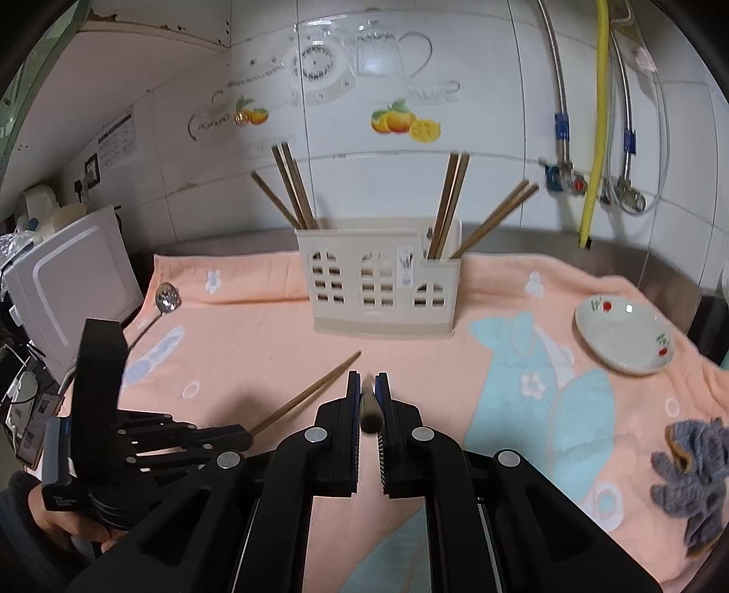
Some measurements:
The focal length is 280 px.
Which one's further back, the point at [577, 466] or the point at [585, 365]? The point at [585, 365] is the farther one.
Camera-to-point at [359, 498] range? The point at [359, 498] sits about 0.188 m away.
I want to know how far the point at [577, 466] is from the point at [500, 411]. 0.104 m or so.
